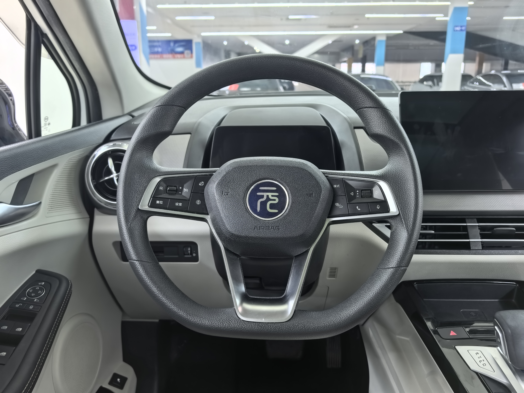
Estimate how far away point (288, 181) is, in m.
0.48
